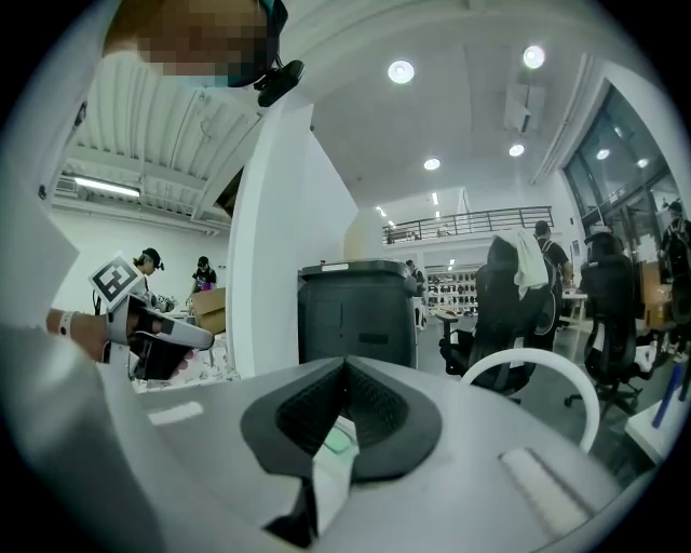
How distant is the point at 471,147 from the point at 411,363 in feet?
18.98

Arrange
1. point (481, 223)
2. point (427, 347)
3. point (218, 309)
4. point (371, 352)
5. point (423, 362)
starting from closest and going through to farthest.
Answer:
point (371, 352) < point (218, 309) < point (423, 362) < point (427, 347) < point (481, 223)

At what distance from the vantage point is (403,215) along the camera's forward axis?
573.6cm

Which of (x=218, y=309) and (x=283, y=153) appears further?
(x=218, y=309)

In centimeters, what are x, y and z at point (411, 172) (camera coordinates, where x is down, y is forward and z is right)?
(-334.7, 453.7, 215.6)

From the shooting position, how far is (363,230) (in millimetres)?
1810

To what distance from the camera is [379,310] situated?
2.126ft

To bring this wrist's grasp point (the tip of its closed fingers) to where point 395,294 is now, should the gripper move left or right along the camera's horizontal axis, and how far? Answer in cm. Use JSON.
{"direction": "right", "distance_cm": 21.5}

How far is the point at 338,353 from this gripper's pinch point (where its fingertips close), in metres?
0.66

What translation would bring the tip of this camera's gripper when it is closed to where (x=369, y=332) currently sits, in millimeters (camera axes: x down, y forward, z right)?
(178, 543, 109)

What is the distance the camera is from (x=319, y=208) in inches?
88.54

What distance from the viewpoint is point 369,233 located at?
179.7 centimetres

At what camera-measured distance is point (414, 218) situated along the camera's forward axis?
553.4 cm

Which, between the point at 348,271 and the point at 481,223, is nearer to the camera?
the point at 348,271

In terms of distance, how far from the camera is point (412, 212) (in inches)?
218.00

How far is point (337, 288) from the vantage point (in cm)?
73.0

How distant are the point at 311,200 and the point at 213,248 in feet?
9.77

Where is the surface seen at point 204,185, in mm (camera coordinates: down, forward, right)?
(-1354, 1800, -2086)

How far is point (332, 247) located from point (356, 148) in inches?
138.42

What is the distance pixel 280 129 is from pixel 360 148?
434.0cm

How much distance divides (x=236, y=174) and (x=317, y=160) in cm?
126.2

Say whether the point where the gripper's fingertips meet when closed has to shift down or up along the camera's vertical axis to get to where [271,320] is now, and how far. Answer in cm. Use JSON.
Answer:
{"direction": "down", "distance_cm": 13.2}

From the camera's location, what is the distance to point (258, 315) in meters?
0.59

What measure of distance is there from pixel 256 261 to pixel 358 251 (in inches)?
54.96

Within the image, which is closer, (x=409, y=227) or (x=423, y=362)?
(x=423, y=362)

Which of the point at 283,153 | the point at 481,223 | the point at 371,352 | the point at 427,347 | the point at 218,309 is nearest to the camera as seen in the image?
the point at 371,352

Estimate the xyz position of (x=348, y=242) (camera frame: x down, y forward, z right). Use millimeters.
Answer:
(-500, 2391, 49)
